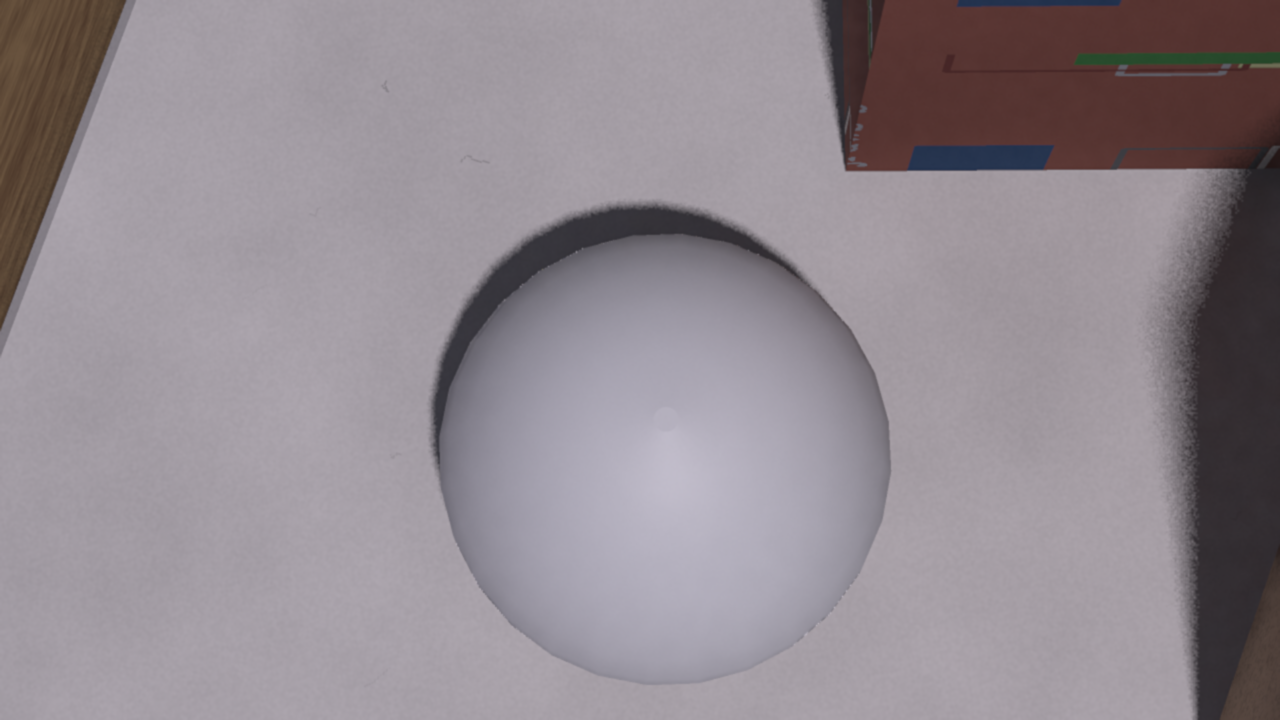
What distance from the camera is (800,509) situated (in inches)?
18.84

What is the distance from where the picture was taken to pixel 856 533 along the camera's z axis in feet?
1.606

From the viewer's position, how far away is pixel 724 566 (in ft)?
1.563

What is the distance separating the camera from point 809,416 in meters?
0.480

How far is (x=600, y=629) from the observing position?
19.05 inches

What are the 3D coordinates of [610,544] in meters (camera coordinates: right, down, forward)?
(-0.004, 0.026, 0.475)

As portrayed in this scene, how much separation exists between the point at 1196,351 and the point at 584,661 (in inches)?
4.59

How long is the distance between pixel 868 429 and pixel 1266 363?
3.34 inches

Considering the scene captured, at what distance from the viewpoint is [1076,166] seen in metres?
0.545

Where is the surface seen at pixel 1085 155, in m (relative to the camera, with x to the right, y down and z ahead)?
(0.070, -0.032, 0.538)

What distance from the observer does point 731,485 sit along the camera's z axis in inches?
18.64

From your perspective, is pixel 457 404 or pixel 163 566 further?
pixel 163 566

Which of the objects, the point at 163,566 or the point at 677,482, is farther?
the point at 163,566

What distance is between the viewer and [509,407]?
48.2 cm

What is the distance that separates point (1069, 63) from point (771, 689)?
4.41 inches

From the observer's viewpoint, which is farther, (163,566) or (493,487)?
(163,566)

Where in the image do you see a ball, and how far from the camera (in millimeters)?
(665, 459), 472 millimeters

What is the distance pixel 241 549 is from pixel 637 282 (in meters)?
0.091
